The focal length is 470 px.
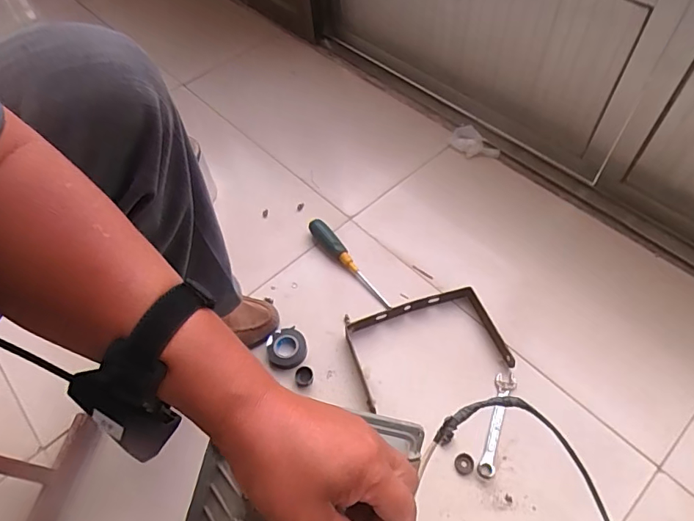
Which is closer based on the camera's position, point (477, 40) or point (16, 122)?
point (16, 122)

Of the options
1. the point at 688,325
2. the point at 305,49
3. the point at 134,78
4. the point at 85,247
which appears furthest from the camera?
the point at 305,49

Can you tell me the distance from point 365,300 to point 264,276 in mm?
187

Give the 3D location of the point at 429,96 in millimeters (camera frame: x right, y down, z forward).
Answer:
(186, -370, 1063)

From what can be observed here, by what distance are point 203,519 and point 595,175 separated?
2.670 feet

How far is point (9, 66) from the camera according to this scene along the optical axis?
336mm

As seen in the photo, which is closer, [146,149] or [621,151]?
[146,149]

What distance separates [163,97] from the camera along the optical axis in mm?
403

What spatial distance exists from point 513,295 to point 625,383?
0.639ft

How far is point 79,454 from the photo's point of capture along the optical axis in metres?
0.648

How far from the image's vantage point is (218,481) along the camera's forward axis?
0.414 metres

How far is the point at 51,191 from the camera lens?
267 mm

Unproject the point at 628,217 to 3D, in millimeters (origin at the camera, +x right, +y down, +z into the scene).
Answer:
(487, -74, 814)

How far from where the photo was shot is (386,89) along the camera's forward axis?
43.51 inches

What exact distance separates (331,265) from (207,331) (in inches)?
21.16

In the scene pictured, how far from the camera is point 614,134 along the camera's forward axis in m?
0.787

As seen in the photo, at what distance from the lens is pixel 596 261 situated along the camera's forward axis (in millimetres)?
785

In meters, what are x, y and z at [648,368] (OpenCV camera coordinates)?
(0.436, 0.156, 0.680)

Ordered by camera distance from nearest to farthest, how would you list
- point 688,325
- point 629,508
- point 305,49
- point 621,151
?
point 629,508, point 688,325, point 621,151, point 305,49

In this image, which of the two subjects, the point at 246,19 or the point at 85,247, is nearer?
the point at 85,247

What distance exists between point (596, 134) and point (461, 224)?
27.0cm

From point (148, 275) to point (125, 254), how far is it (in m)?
0.018

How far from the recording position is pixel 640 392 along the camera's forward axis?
65.8 cm
